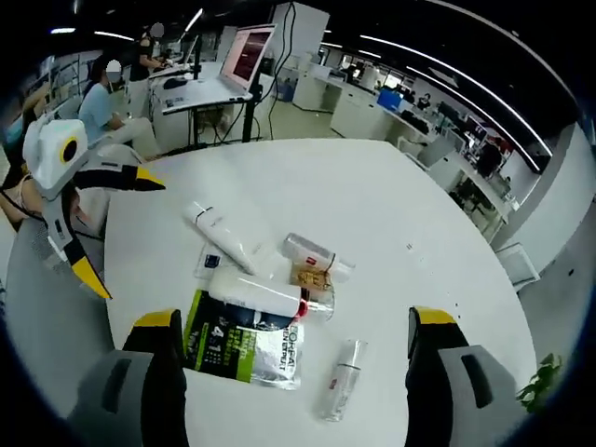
- distance from camera to the orange packet at [310, 278] (cm)? No need to be exact. Just the number.
= 29
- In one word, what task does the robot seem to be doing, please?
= Sorting
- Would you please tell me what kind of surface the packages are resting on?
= They are resting on a smooth white tabletop.
- When you look at this picture and think about how far things are from the camera, which would you say is nearer, the red label at [332, 384] or the small sachet at [209, 261]?
= red label
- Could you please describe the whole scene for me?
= Several bottles, tubes and packets lie loosely grouped on a white table, with black and yellow gripper fingers at the near edge and another gripper on the left. Behind the table is a busy indoor room with desks, a monitor and a few people.
